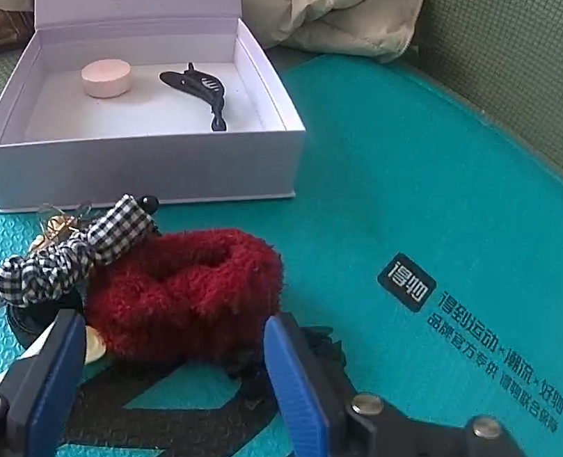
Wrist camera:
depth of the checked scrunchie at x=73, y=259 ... 19.6 centimetres
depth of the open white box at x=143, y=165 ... 27.1 centimetres
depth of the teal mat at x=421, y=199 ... 36.7 centimetres
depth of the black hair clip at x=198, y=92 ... 39.1 centimetres
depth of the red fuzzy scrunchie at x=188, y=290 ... 21.9 centimetres
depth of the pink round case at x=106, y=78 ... 36.7 centimetres
